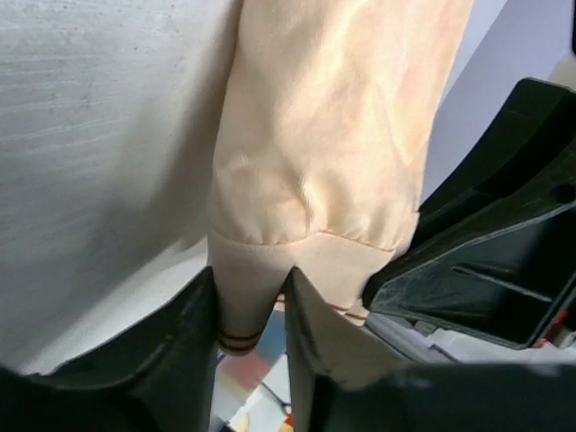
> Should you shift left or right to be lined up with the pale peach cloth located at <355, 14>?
Right for the pale peach cloth located at <355, 14>.
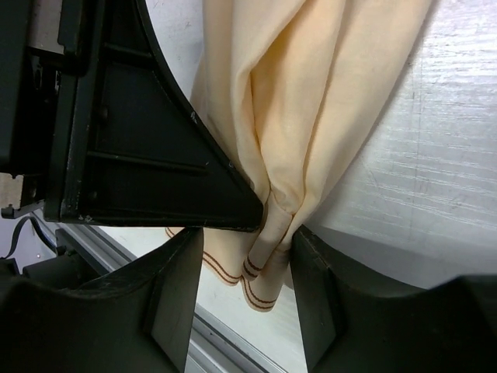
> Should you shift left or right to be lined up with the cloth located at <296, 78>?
Right for the cloth located at <296, 78>.
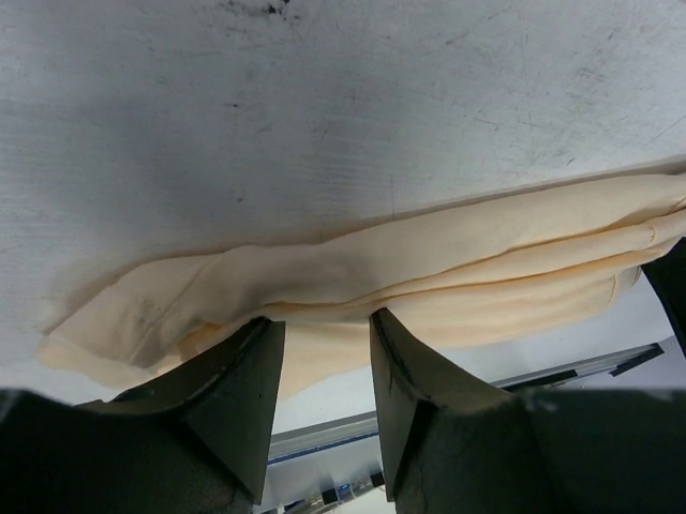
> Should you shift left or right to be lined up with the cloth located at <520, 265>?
Right for the cloth located at <520, 265>.
